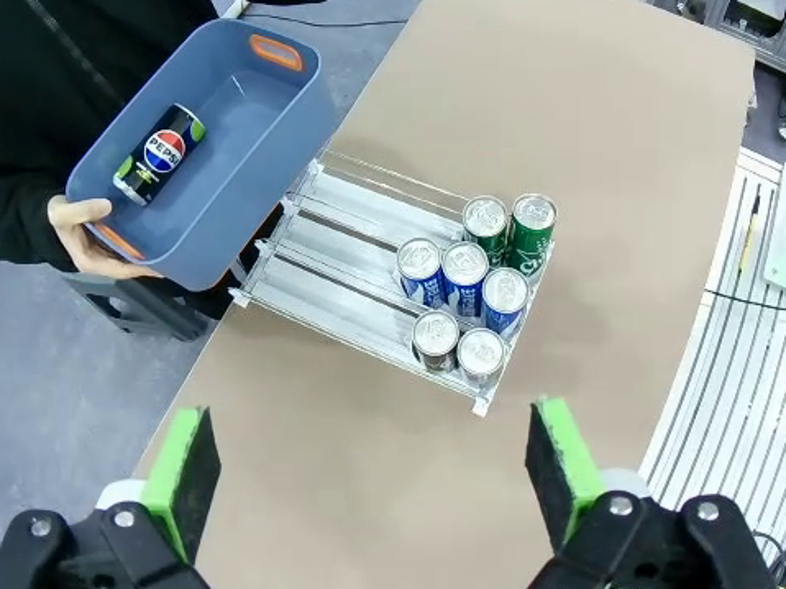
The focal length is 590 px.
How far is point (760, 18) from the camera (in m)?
1.68
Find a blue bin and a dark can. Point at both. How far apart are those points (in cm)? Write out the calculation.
Blue bin: pixel (248, 79), depth ~ 71.1 cm
Dark can: pixel (153, 161), depth ~ 62.8 cm
Gap across the image ~ 14.4 cm
Depth gap = 71.1 - 62.8 = 8.3 cm
Straight-line distance = sqrt(gap across the image**2 + depth gap**2) = sqrt(14.4**2 + 8.3**2) = 16.6 cm
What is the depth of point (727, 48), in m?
0.87
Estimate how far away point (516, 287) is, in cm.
62.6
